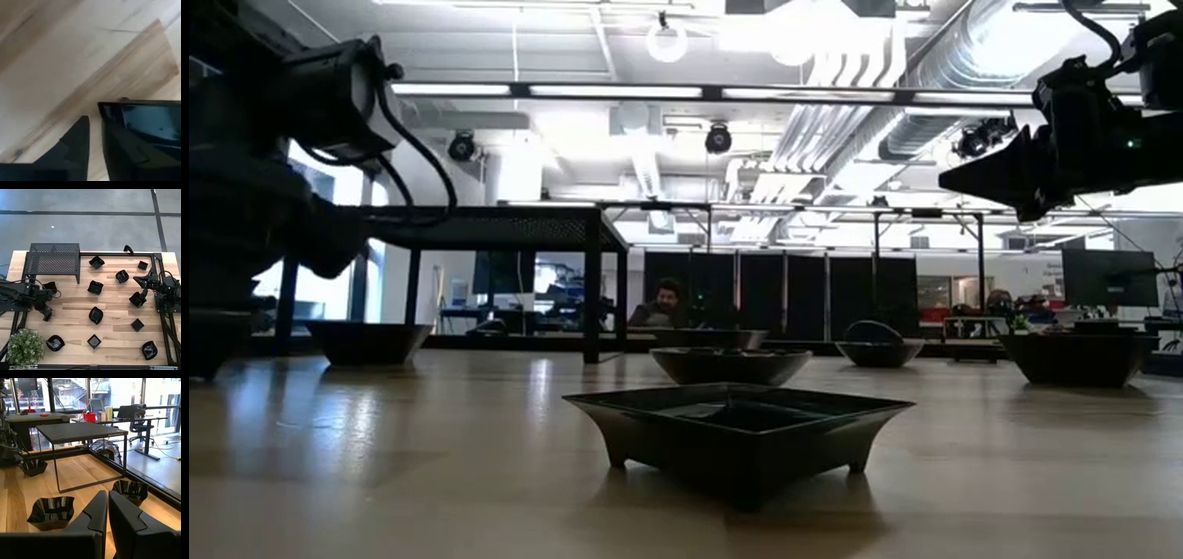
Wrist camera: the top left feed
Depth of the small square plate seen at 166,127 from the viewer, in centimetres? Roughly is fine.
Maybe 10 centimetres.
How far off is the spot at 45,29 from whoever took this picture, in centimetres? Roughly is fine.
The camera is 8 centimetres from the spot at 45,29.
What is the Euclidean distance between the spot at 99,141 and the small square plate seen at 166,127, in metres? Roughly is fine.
Looks like 0.04 metres.
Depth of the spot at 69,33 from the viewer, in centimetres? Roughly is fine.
Its depth is about 8 centimetres.
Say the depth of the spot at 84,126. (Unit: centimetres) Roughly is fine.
Close to 9 centimetres.
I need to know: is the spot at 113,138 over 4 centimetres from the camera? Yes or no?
yes
